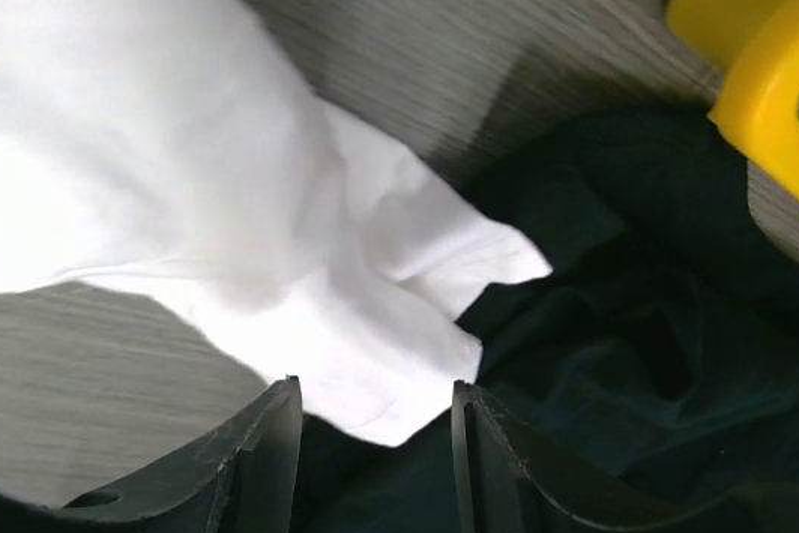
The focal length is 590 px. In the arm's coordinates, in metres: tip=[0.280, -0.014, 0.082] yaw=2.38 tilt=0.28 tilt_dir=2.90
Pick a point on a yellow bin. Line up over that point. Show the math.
Yellow bin: at (769, 23)
Going straight down, the gripper lands at: (356, 321)
Error right in the picture ≈ 0.087 m
Error up in the picture ≈ 0.080 m
Picture right, in the arm's axes = (cos(yaw), sin(yaw)) = (cos(2.38), sin(2.38)) = (-0.724, 0.690)
Picture up, in the arm's axes = (-sin(yaw), cos(yaw)) = (-0.690, -0.724)
Move = error right · picture right + error up · picture up = 0.087 · (-0.724, 0.690) + 0.080 · (-0.690, -0.724) = (-0.118, 0.002) m
New position = tip + move = (0.280, -0.014) + (-0.118, 0.002) = (0.162, -0.012) m
Distance to move = √((-0.118)² + 0.002²) = 0.118 m
Lined up before the move (within 0.02 m)? 0.118 ≥ 0.02, so no
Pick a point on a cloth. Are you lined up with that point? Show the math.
Cloth: at (114, 132)
Going straight down, the gripper lands at: (356, 321)
Error right in the picture ≈ -0.049 m
Error up in the picture ≈ 0.061 m
Picture right, in the arm's axes = (cos(yaw), sin(yaw)) = (cos(2.38), sin(2.38)) = (-0.724, 0.690)
Picture up, in the arm's axes = (-sin(yaw), cos(yaw)) = (-0.690, -0.724)
Move = error right · picture right + error up · picture up = -0.049 · (-0.724, 0.690) + 0.061 · (-0.690, -0.724) = (-0.007, -0.078) m
New position = tip + move = (0.280, -0.014) + (-0.007, -0.078) = (0.273, -0.092) m
Distance to move = √((-0.007)² + (-0.078)²) = 0.078 m
Lined up (within 0.02 m)? 0.078 ≥ 0.02, so no
